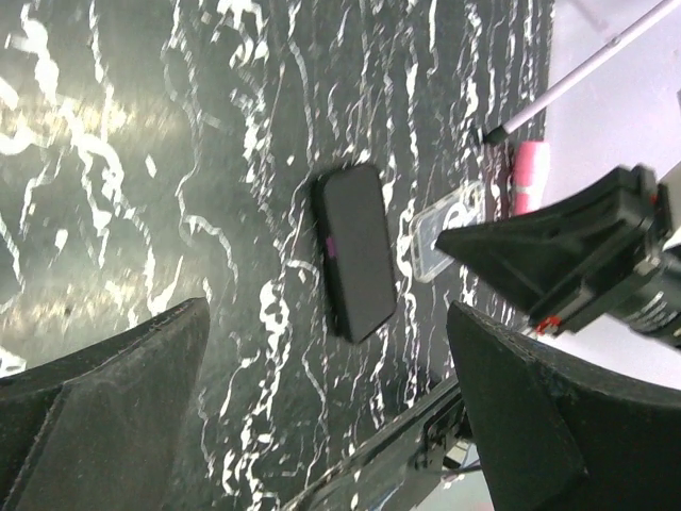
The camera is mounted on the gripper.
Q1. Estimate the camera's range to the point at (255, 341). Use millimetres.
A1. It's about 304 mm away.

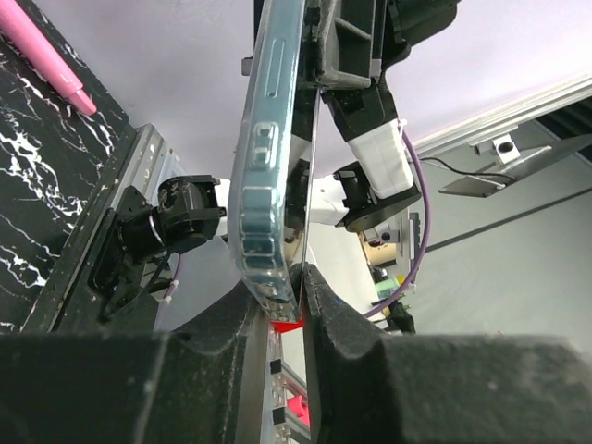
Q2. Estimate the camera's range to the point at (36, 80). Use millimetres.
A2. It's about 459 mm away.

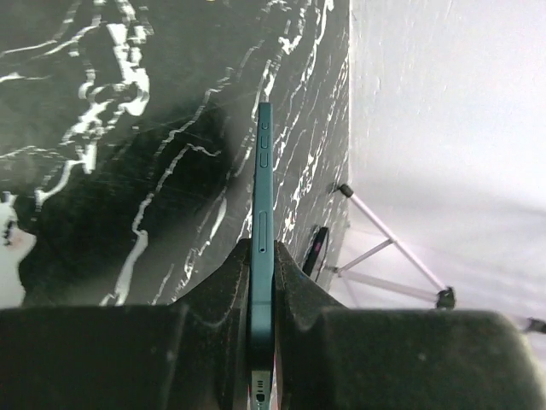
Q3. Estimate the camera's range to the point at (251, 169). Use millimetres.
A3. It's about 238 mm away.

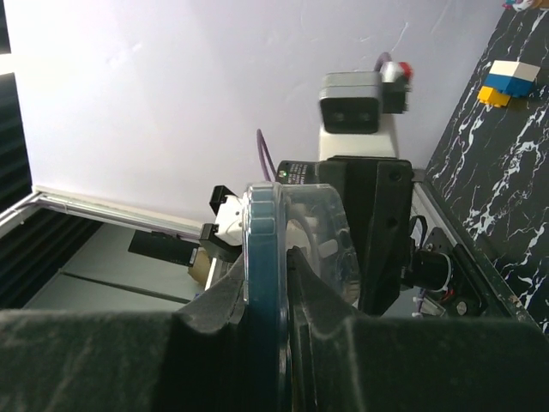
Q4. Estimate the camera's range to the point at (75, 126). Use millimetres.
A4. It's about 810 mm away.

